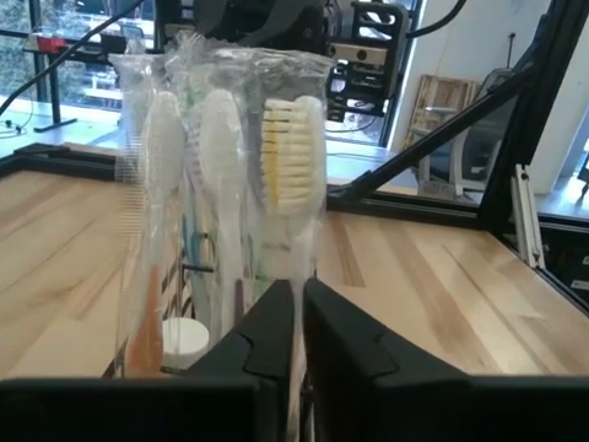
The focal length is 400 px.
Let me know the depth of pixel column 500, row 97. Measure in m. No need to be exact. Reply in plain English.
The depth of pixel column 500, row 97 is 0.6 m.
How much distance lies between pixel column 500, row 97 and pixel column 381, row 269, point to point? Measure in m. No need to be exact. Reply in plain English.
The direct distance between pixel column 500, row 97 and pixel column 381, row 269 works out to 0.3 m.
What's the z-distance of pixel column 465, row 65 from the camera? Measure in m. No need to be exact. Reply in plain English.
The distance from the camera to pixel column 465, row 65 is 3.9 m.
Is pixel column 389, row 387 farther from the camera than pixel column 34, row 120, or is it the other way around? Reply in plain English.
Ranking pixel column 389, row 387 and pixel column 34, row 120 by depth, the farther comes out as pixel column 34, row 120.
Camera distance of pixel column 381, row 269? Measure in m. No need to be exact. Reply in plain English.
From the look of it, pixel column 381, row 269 is 0.5 m from the camera.
